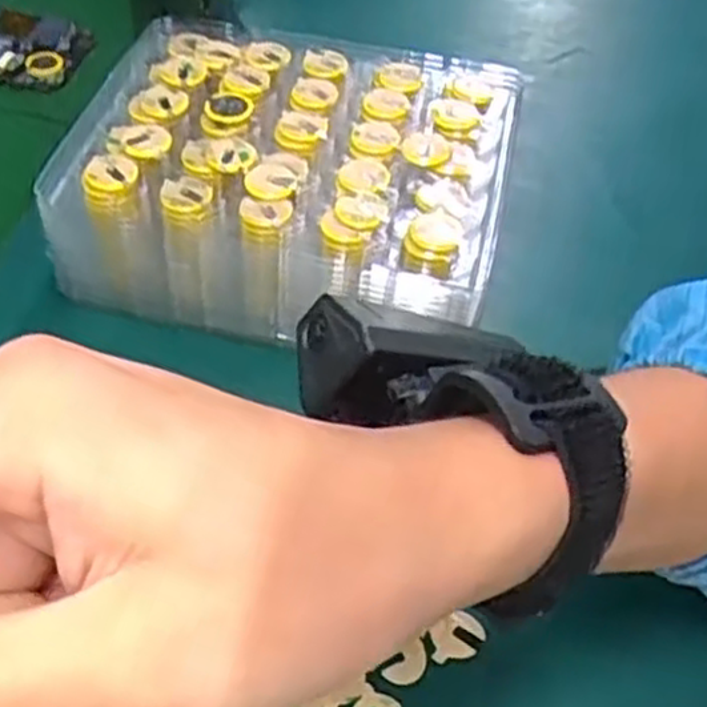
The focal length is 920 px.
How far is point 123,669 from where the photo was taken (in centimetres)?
16.1

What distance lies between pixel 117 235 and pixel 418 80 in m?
0.148

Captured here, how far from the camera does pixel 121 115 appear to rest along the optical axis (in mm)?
378

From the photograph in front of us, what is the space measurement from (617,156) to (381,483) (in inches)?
13.98

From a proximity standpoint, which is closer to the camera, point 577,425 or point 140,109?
point 577,425

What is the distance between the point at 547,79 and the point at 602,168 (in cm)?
8.0

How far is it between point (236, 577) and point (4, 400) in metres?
0.052

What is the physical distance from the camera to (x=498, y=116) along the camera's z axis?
402mm

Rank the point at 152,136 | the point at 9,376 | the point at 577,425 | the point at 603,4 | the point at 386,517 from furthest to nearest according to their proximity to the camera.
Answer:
1. the point at 603,4
2. the point at 152,136
3. the point at 577,425
4. the point at 386,517
5. the point at 9,376

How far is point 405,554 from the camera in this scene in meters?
0.182

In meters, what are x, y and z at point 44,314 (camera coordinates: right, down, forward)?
(-0.124, -0.016, 0.367)

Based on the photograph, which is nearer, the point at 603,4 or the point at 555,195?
the point at 555,195

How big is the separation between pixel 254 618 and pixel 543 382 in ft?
0.305

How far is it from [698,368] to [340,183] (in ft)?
0.506

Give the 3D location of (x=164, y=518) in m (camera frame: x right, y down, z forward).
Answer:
(-0.034, 0.030, 0.164)

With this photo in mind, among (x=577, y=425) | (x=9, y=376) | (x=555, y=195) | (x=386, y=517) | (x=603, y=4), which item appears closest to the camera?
(x=9, y=376)

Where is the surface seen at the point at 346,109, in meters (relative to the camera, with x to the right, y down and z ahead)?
(-0.003, -0.101, 0.392)

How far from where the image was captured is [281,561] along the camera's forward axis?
6.72 inches

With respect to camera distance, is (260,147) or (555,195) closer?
(260,147)

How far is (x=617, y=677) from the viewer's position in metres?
0.290

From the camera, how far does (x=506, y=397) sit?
0.708ft

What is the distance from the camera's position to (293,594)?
171mm

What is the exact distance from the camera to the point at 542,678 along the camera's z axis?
288 mm
